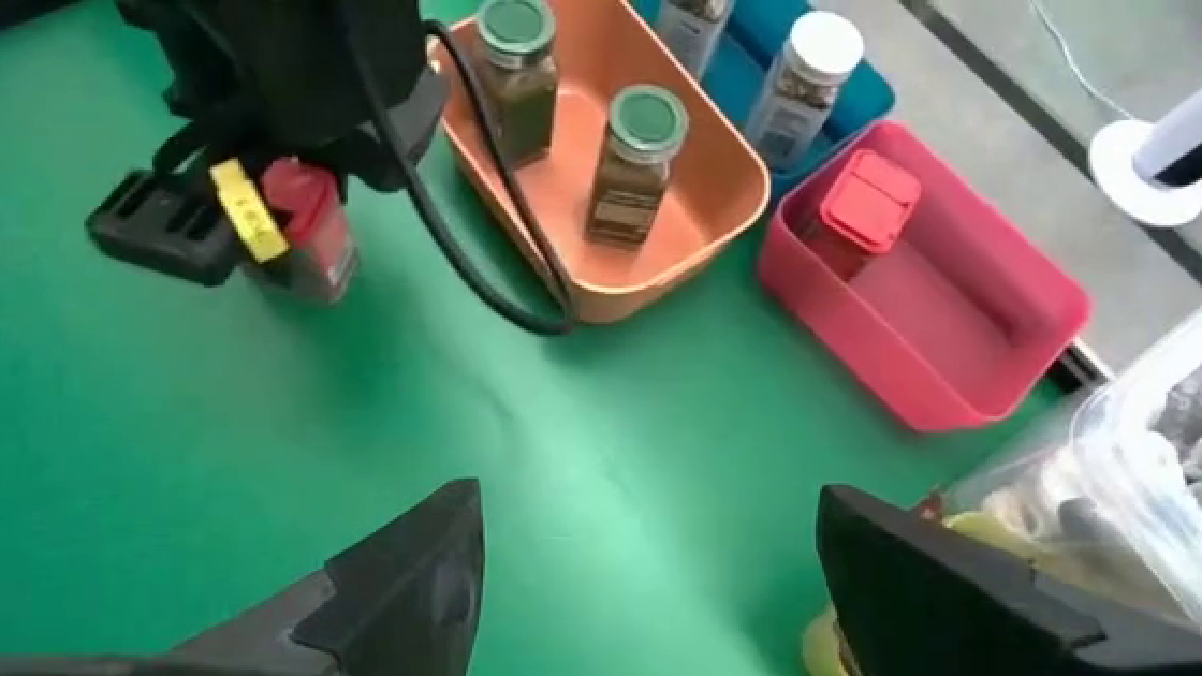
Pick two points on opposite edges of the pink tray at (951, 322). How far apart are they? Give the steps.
Actual size ~ 14.7 cm
Edge pixels: (844, 363), (989, 205)
Size in the image = sqrt((989 - 844)**2 + (363 - 205)**2) = 214 px
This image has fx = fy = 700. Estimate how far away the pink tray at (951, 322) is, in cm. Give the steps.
Depth = focal length * actual size / size in the image = 700 * 14.7 / 214 = 48.1 cm
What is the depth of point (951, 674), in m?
0.074
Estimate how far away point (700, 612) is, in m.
0.414
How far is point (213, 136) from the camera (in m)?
0.292
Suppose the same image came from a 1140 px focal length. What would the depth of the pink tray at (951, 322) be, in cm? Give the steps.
Depth = focal length * actual size / size in the image = 1140 * 14.7 / 214 = 78.3 cm
